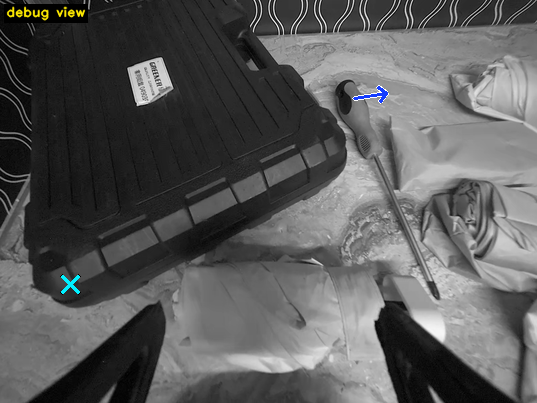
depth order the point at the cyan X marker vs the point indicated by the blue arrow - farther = The point indicated by the blue arrow.
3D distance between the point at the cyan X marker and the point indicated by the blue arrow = 406 mm.
